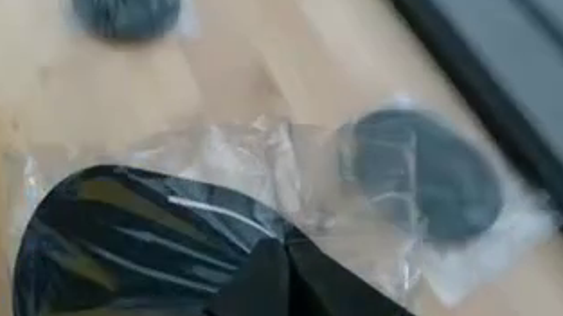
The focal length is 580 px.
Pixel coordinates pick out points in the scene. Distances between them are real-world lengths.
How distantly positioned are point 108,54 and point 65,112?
0.053 meters

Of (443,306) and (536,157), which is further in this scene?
(536,157)

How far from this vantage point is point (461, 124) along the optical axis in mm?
389

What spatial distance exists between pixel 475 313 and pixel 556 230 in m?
0.074

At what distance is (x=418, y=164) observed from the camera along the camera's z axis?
0.354 m

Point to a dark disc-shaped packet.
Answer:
(125, 286)

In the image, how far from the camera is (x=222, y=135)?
1.166ft

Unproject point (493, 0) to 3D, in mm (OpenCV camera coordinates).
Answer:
(632, -473, 1822)

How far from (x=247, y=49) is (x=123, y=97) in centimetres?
9.2

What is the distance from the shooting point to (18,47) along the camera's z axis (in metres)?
0.366

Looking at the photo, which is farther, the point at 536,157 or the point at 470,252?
the point at 536,157

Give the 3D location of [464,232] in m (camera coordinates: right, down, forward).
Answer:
(0.102, 0.042, 0.337)

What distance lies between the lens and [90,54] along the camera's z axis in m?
0.372

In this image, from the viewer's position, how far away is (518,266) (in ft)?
1.117

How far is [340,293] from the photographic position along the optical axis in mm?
81

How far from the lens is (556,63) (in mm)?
1708

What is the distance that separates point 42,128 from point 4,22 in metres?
0.093

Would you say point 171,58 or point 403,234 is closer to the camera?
point 403,234
